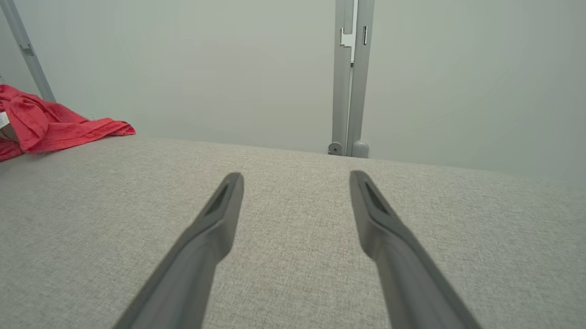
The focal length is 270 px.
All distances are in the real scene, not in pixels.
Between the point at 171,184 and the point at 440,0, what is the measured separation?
0.563 meters

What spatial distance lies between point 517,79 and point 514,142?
0.444 feet

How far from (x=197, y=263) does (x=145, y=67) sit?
817mm

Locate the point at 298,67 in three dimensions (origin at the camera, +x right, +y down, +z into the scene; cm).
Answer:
(1.2, -22.6, 61.4)

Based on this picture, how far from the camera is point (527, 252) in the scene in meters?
0.205

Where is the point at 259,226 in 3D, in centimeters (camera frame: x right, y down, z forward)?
(-3.0, 5.4, 23.3)

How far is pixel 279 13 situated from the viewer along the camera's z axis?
1.863 feet

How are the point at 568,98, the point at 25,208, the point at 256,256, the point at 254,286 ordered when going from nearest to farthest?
the point at 254,286, the point at 256,256, the point at 25,208, the point at 568,98

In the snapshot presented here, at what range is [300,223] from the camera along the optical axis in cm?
23.5

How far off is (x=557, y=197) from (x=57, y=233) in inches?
19.41

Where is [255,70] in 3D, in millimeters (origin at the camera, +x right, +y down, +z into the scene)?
(-93, -230, 645)

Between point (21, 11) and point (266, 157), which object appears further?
point (21, 11)

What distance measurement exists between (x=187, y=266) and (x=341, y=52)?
1.939 feet

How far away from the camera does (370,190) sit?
0.095 metres

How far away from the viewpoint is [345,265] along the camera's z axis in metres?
0.197

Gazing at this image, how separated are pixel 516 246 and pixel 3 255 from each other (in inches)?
16.86

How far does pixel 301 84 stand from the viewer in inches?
24.90

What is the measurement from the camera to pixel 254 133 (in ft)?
2.408

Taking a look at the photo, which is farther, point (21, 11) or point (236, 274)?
point (21, 11)

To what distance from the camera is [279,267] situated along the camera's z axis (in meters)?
0.196

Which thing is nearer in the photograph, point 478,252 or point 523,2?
point 478,252

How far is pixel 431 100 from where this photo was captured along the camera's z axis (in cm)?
57.9

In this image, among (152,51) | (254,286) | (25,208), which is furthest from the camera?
(152,51)
